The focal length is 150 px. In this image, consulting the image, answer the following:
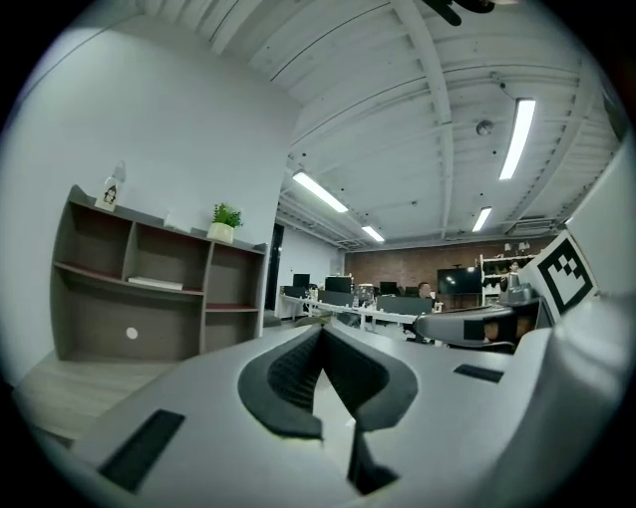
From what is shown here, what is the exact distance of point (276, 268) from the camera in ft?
11.70

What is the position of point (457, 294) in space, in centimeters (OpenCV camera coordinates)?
(359.6, 105.3, 302.7)

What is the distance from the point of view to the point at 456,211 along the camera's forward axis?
8.131 feet

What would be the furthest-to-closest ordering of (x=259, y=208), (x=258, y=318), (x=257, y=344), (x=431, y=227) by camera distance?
(x=431, y=227), (x=259, y=208), (x=258, y=318), (x=257, y=344)

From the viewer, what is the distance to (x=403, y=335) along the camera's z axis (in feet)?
9.46

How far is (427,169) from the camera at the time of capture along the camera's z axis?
5.677 ft

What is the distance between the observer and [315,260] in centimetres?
452.7

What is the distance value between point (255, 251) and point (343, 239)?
4172mm

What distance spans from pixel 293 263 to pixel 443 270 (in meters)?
4.05

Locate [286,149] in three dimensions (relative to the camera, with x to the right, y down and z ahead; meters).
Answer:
(-0.236, -0.783, 0.989)

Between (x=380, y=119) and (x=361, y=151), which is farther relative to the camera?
(x=361, y=151)

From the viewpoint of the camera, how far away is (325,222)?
11.525 feet

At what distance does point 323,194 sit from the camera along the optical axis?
2034 millimetres

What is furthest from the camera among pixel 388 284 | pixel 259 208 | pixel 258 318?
pixel 388 284

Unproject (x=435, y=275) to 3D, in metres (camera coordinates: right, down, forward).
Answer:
(3.277, 0.606, 3.594)

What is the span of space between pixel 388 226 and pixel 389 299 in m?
2.38

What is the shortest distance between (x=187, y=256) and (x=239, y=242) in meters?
0.26

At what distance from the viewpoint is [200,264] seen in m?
0.56

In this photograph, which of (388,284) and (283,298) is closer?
(283,298)

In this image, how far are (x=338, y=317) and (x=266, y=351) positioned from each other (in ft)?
10.04

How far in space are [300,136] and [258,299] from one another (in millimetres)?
1854

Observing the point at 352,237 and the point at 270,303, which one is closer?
the point at 270,303

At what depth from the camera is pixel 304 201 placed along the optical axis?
9.647ft
